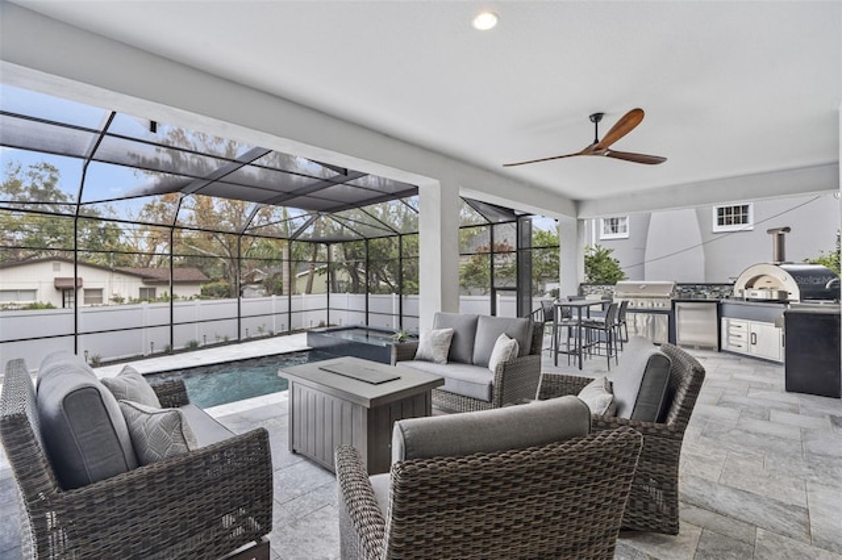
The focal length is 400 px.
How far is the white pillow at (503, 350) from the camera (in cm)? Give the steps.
Opposite edges: (507, 335), (492, 372)
Actual size ≈ 36.7 cm
Apparent size = √((507 − 492)² + (372 − 335)²) = 40 px
Depth = focal length × actual size / apparent size = 400 × 36.7 / 40 = 367.0 cm
